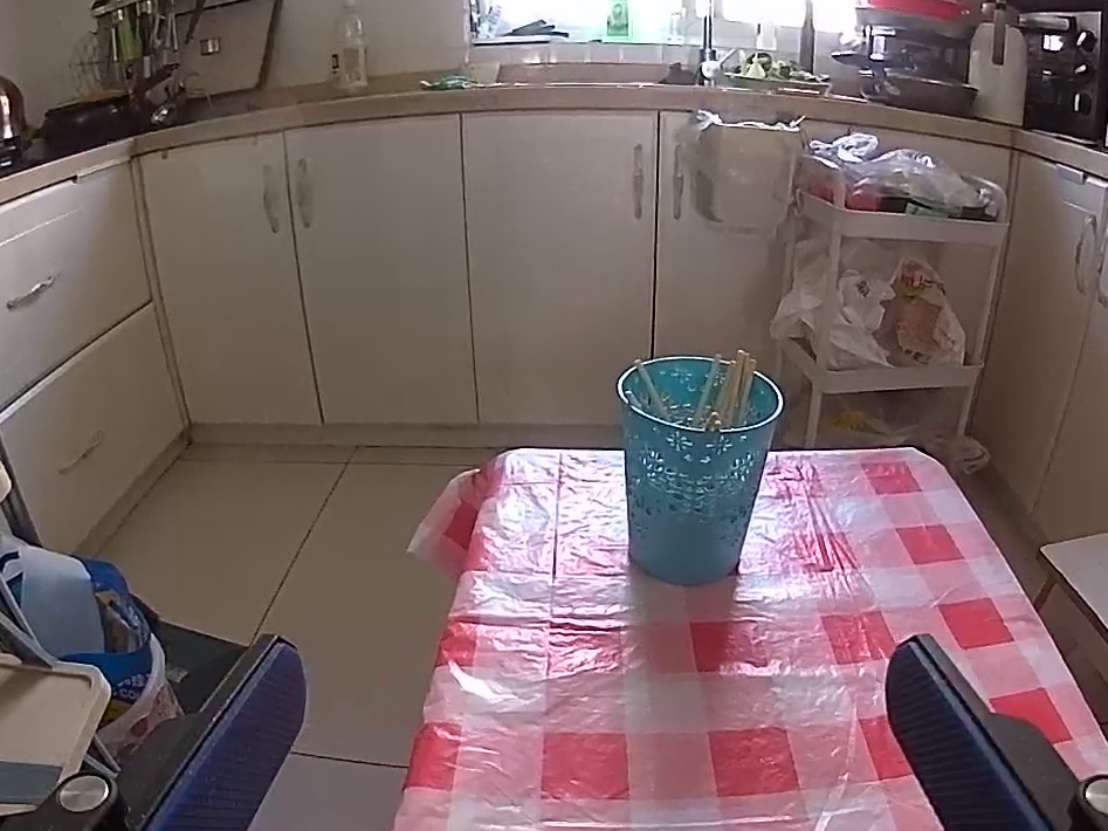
distance from the teal perforated holder located at [700, 487] to the red-and-white checked cloth located at [703, 733] is roughly 7 inches
In the real world, the longest dimension of the teal perforated holder located at [700, 487] is about 8 inches.
Side to side, the width of the teal perforated holder located at [700, 487] is about 4 inches.
Between the teal perforated holder located at [700, 487] and the red-and-white checked cloth located at [703, 733], the one more in the foreground is the red-and-white checked cloth.
